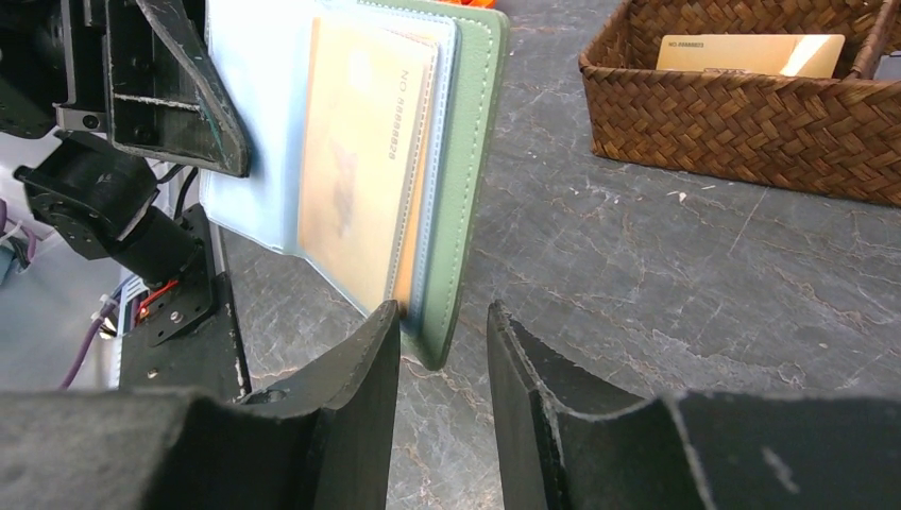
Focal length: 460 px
The distance from the fingertips to the gold card @ (367,63) is 7.7 centimeters.
